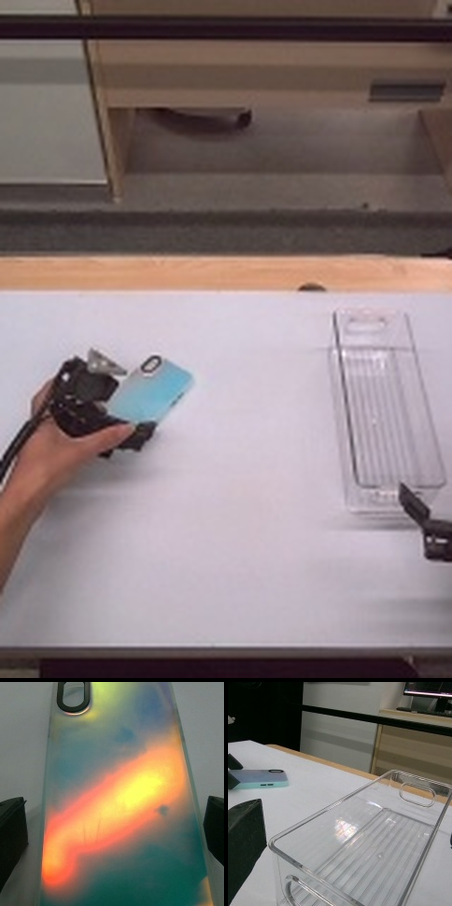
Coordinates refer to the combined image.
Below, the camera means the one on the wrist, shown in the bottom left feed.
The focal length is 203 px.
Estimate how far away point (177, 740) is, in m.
0.12
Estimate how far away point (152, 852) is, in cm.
8.6
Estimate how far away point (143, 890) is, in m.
0.08
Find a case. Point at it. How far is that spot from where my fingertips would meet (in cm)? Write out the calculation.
Where the fingertips would meet: at (109, 807), depth ≈ 11.4 cm
Case: at (119, 803), depth ≈ 9.2 cm
Forward = object depth - fingertip depth = 9.2 - 11.4 = -2.2 cm
Right of the fingertips ≈ 0.2 cm
Down from the fingertips ≈ -0.3 cm
Total distance = sqrt(forward^2 + right^2 + down^2) = sqrt((-2.2)^2 + 0.2^2 + (-0.3)^2) = 2.2 cm
